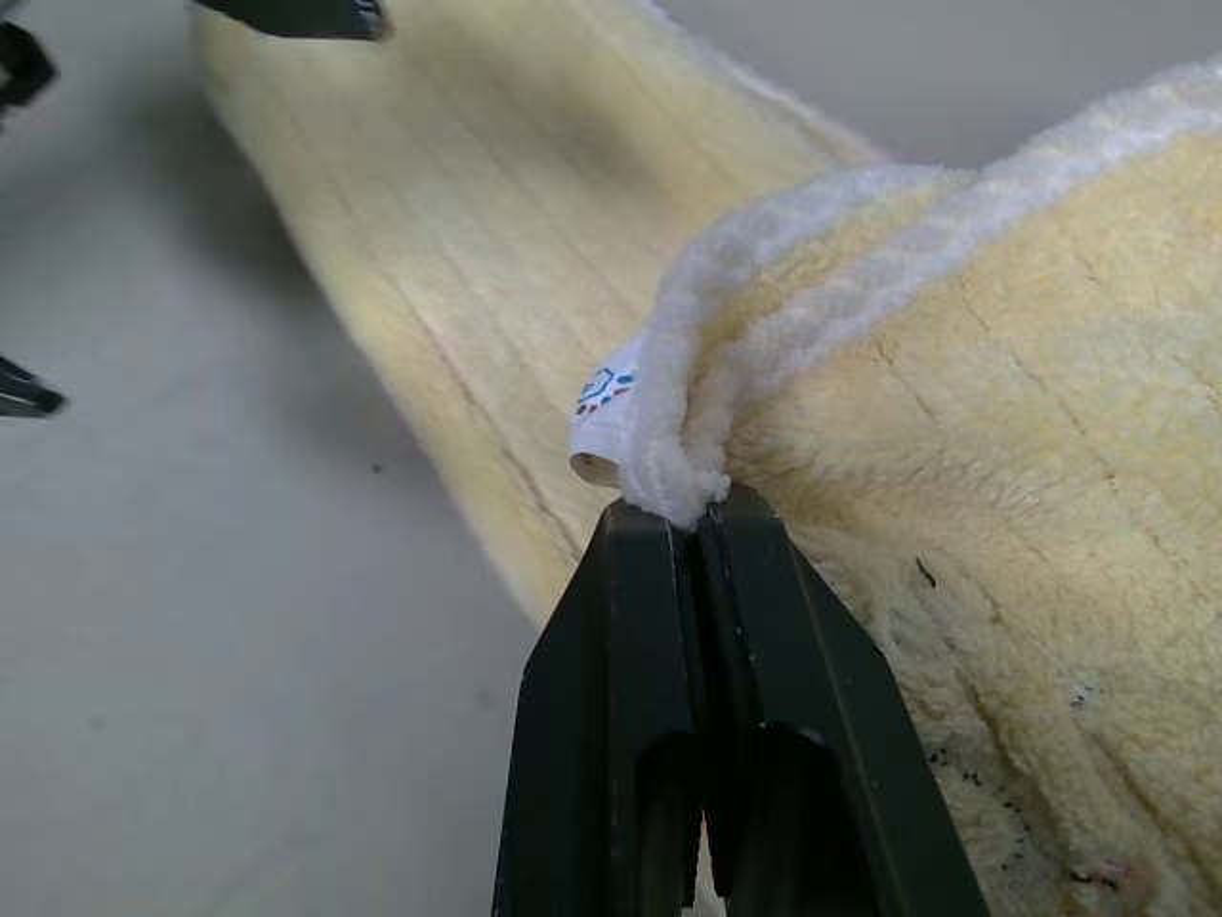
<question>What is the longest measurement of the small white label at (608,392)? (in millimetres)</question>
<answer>about 16 mm</answer>
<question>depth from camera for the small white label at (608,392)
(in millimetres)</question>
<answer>about 92 mm</answer>
